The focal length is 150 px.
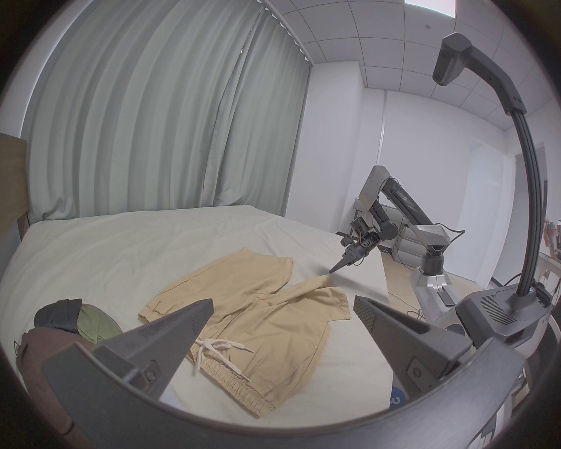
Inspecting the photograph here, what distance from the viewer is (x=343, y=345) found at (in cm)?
27.9

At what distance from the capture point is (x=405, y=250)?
1.900 m

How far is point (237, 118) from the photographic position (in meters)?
1.232

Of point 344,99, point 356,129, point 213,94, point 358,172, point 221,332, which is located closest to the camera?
point 221,332

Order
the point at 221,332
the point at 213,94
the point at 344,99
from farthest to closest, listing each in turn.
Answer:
1. the point at 344,99
2. the point at 213,94
3. the point at 221,332

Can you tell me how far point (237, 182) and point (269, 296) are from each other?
1376 mm

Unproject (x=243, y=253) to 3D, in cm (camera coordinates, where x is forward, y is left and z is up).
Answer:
(61.5, 15.3, -11.9)

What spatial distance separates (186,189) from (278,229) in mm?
848

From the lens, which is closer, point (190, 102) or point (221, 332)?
point (221, 332)

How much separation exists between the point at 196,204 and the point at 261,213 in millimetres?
623

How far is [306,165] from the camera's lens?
86.03 inches

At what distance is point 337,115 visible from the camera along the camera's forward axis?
185.9 centimetres

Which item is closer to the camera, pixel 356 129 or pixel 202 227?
pixel 202 227

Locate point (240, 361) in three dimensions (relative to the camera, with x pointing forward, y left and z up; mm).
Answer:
(204, 70, -238)

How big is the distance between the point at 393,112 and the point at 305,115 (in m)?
1.624

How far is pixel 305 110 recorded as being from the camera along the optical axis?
2.023 meters

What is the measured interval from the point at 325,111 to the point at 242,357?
2.690 m

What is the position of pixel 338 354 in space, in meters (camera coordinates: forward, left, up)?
(0.256, -0.128, -0.283)

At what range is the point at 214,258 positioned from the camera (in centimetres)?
53.6

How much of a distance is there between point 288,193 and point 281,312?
2.145m

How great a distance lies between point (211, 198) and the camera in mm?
1339

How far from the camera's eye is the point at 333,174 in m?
2.080

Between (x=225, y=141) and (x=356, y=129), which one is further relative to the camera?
(x=356, y=129)
